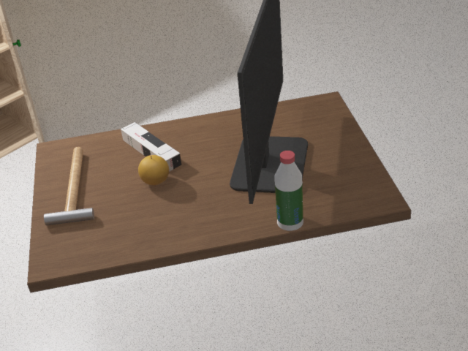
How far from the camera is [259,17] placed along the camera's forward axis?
1.442m

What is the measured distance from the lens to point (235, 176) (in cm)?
166.8

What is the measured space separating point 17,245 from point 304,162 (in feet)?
4.235

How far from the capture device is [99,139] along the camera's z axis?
1862 mm

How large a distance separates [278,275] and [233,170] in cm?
70.1

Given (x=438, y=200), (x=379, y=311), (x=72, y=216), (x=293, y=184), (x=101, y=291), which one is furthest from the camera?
(x=438, y=200)

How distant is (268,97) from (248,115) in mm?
244

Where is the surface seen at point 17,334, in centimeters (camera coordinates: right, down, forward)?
(-68.1, 50.0, 217.7)

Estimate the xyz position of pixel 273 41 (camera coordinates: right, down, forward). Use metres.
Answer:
(0.094, -0.318, 1.642)

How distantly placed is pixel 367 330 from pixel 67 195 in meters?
0.996

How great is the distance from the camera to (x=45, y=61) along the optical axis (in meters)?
3.630

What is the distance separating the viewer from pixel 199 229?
154.2 cm

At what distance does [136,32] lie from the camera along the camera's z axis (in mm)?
3816

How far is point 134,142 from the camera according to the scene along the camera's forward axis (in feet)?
5.891

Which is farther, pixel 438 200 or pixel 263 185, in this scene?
pixel 438 200

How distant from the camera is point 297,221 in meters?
1.506

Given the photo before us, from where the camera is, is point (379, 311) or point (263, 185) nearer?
point (263, 185)
